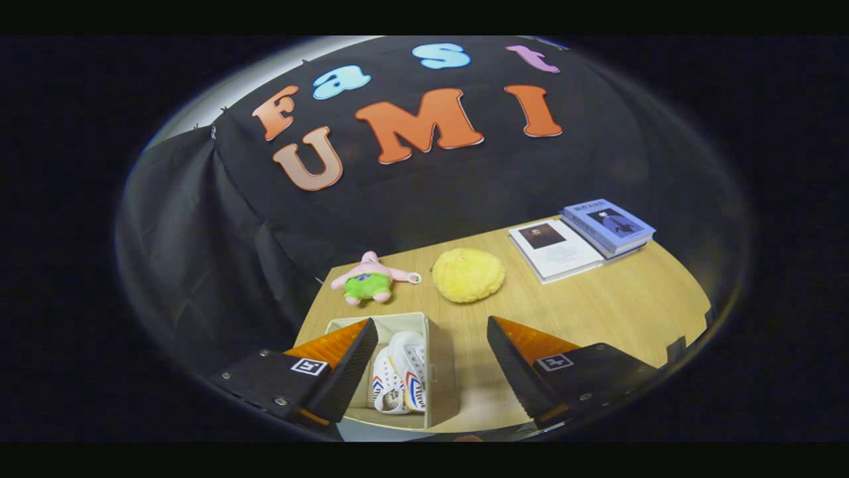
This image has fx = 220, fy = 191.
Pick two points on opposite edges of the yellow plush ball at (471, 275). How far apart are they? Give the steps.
Real span ≈ 16.5 cm
Opposite edges: (432, 275), (505, 275)
Span in pixels = 505 - 432 = 73 px
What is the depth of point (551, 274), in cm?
44.7
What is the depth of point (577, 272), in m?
0.443
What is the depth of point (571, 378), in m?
0.061
